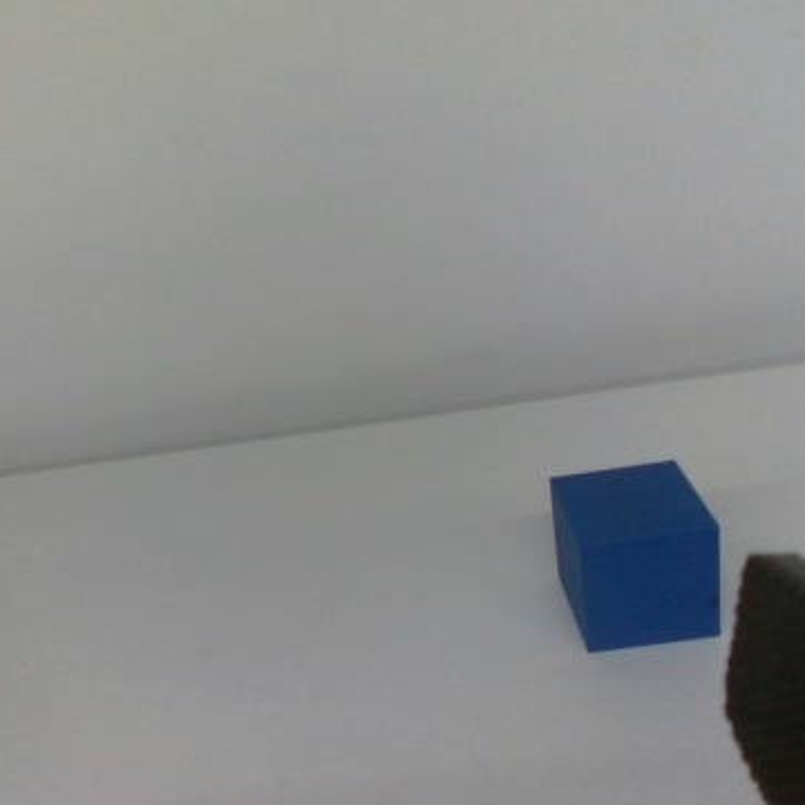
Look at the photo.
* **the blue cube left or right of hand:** right
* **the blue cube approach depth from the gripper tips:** 22.6 cm
